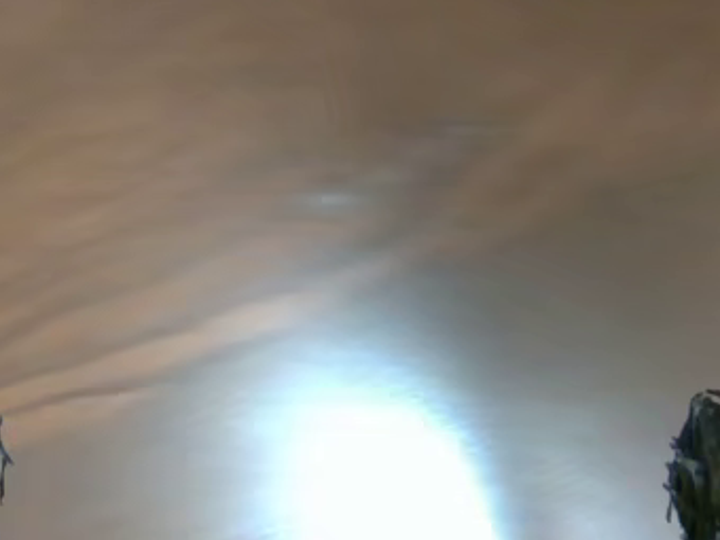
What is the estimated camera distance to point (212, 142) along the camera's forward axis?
11.38 inches

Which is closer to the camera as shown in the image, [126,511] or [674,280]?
[674,280]

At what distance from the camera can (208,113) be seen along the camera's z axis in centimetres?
28.6

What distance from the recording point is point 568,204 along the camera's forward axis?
297 mm

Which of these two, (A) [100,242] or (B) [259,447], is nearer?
(A) [100,242]

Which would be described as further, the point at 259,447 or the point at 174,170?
the point at 259,447

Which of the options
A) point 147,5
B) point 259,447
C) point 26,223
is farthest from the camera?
point 259,447

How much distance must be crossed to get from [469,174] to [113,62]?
158mm

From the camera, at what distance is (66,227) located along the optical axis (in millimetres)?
299

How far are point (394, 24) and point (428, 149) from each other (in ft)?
0.175

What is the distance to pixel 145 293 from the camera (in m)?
0.307

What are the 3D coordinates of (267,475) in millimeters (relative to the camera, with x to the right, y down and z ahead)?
(-44, 97, 331)

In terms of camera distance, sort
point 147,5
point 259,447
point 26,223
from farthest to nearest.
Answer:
point 259,447
point 26,223
point 147,5

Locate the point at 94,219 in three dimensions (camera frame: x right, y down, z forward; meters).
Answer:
(-0.118, -0.023, 0.298)

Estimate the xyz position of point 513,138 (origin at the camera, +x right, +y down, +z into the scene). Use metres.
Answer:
(0.064, -0.055, 0.289)

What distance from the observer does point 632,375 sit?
12.51 inches

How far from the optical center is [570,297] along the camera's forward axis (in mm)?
308

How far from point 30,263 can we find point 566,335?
24.2 cm

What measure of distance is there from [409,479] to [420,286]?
0.094 metres

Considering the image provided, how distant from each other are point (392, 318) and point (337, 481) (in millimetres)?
85

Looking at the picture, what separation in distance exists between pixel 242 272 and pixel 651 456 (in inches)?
8.05

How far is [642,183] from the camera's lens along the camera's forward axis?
295 mm

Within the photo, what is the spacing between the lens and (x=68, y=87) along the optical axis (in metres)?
0.282
